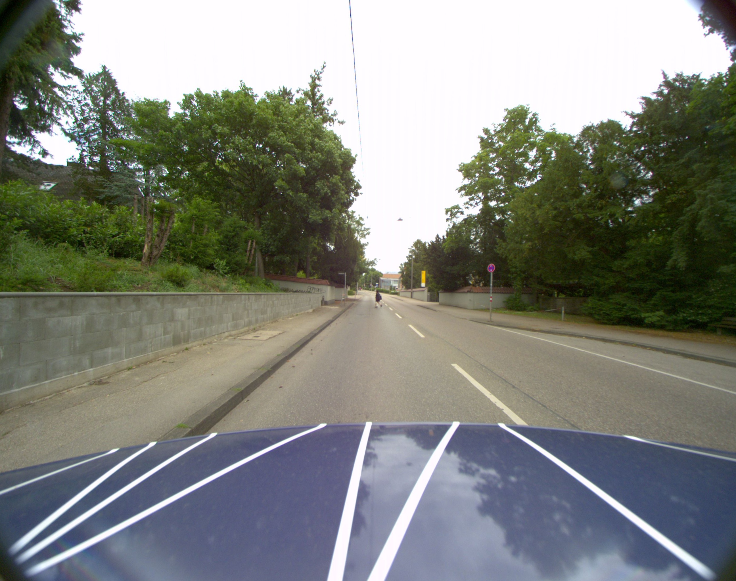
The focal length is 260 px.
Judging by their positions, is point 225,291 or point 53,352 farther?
point 225,291

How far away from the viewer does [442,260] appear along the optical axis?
2520cm

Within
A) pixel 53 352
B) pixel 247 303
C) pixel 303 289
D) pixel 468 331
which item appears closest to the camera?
pixel 53 352

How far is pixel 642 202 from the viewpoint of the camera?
505 inches

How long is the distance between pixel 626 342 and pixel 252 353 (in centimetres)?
1166

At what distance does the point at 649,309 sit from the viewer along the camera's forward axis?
11.3 metres

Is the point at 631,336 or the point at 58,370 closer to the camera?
the point at 58,370

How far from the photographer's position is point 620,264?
1154cm

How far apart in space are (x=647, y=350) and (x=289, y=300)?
13139 millimetres

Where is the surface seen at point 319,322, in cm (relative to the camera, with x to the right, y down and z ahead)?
(-234, 138, 1209)

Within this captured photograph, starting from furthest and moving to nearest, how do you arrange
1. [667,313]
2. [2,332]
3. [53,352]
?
1. [667,313]
2. [53,352]
3. [2,332]

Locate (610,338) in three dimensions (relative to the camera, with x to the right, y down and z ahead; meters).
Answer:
(8.66, 1.63, 9.30)

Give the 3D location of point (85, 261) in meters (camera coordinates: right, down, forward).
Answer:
(-6.94, -0.78, 6.31)

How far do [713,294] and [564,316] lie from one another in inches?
297

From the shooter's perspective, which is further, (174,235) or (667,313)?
(667,313)

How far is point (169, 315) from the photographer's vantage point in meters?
5.05

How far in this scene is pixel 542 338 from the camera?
9.70m

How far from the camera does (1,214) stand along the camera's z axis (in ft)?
17.1

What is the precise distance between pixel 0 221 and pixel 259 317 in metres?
5.81

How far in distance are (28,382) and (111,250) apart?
623cm

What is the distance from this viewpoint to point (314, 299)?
18.3 m

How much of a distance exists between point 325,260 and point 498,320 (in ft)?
60.1

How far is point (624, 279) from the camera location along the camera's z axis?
41.9ft
